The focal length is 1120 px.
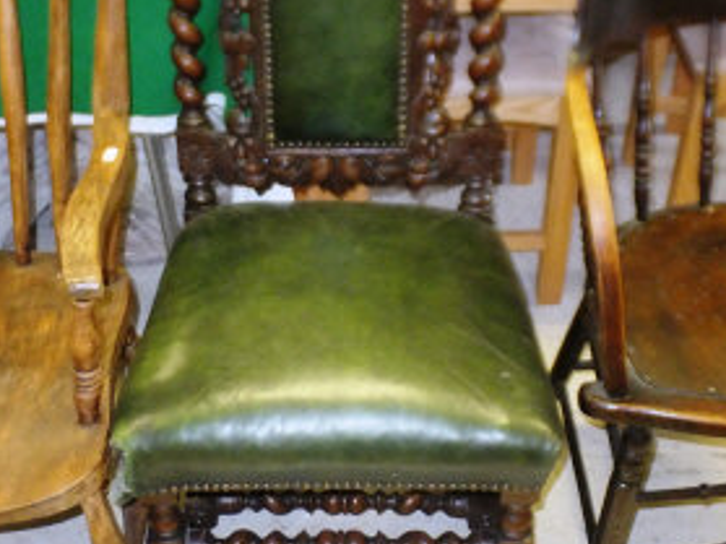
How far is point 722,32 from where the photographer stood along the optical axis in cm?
199

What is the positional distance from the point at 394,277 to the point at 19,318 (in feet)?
1.69

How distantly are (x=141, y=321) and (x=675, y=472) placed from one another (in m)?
1.05

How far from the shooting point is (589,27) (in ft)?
4.72

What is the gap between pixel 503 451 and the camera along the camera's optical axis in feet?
4.41

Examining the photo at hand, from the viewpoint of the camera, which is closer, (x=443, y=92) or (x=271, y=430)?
(x=271, y=430)

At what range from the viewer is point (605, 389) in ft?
4.58

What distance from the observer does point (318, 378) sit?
1.36 meters

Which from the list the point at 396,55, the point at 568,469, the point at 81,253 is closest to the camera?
the point at 81,253

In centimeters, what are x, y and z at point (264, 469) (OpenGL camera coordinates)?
(-12, -23, -135)

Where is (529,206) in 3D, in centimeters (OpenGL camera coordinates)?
(37, 15, -252)

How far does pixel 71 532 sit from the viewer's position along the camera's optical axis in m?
1.86

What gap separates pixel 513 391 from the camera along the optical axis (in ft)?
4.51

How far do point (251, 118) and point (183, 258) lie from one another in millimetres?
223

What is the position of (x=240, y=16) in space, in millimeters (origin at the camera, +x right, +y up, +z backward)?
(-169, 352, -1521)

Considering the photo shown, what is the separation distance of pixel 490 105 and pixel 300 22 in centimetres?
31

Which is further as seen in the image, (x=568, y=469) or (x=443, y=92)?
(x=568, y=469)

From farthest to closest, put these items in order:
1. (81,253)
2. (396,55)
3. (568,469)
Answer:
(568,469), (396,55), (81,253)

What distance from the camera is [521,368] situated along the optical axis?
4.64ft

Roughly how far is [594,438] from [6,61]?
1.19 metres

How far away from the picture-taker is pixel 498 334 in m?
1.45

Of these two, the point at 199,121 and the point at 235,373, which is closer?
the point at 235,373

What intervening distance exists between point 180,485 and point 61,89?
54 centimetres
